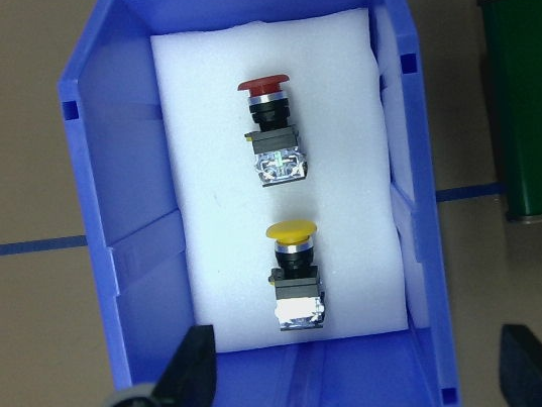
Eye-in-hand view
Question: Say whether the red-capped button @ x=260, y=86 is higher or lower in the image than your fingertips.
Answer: In the image, the red-capped button @ x=260, y=86 appears higher than the fingertips.

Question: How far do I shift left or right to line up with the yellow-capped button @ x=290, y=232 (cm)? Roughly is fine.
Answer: 4 centimetres to the left, roughly.

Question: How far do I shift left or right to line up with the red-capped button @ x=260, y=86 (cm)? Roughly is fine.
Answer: 6 centimetres to the left, roughly.

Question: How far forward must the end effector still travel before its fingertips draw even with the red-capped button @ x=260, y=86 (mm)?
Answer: 184 millimetres along the approach axis.

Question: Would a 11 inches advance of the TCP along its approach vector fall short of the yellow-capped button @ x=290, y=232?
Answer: Nope.

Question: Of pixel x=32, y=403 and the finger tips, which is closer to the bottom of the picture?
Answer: Pixel x=32, y=403 is closer to the bottom edge than the finger tips.

